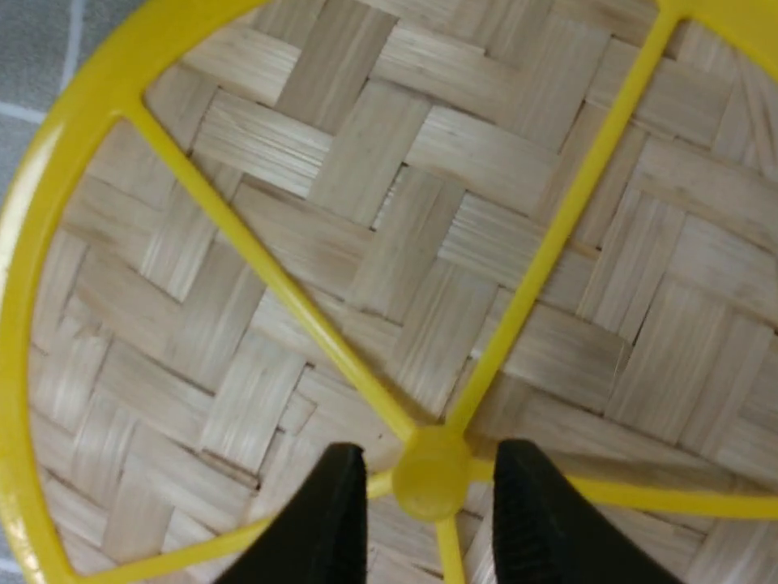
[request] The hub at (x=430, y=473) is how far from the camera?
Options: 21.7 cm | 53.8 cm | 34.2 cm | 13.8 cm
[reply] 13.8 cm
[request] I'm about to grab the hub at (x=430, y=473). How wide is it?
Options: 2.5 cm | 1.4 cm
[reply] 1.4 cm
